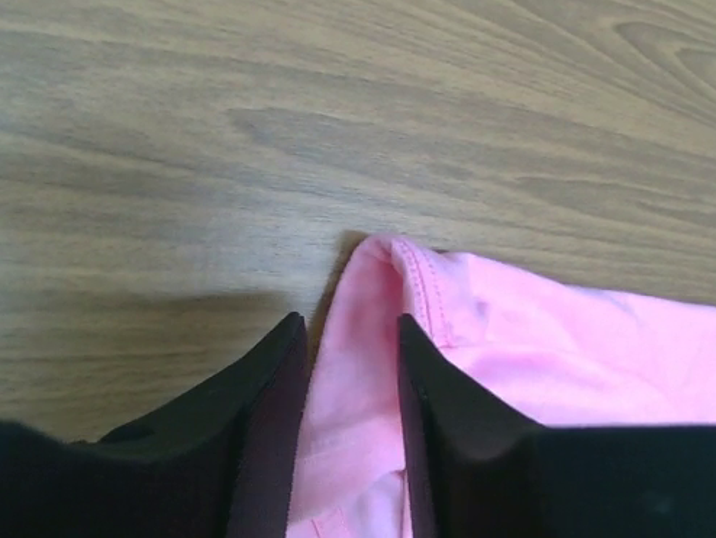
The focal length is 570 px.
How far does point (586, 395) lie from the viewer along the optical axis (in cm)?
23.6

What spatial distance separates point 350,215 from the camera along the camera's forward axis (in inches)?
7.34

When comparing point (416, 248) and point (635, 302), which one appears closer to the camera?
point (416, 248)

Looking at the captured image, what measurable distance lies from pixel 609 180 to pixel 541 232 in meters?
0.05

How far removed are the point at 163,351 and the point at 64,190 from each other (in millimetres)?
50

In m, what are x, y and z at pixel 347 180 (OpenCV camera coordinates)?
(-0.004, -0.029, 0.185)

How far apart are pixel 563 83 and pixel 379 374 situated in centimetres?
14.2

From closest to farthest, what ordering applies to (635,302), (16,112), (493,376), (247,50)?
1. (493,376)
2. (16,112)
3. (247,50)
4. (635,302)

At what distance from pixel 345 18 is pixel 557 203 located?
11.4cm

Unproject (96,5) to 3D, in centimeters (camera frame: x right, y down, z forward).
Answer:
(-6.8, -6.9, 14.7)

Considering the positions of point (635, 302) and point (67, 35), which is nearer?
point (67, 35)

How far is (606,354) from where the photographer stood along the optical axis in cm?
24.1

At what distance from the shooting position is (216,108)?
6.44 inches

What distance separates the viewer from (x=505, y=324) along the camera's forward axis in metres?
0.21

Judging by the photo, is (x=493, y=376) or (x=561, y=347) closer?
(x=493, y=376)

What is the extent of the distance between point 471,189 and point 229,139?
0.300 ft

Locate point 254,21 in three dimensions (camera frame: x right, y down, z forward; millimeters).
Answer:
(-31, -74, 167)

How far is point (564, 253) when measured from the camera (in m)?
0.23

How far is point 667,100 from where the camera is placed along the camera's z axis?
10.33 inches

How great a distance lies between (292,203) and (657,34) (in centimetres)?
19.9

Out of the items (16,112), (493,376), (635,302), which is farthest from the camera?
(635,302)

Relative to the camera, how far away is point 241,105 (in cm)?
16.7

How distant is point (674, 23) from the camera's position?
261 millimetres
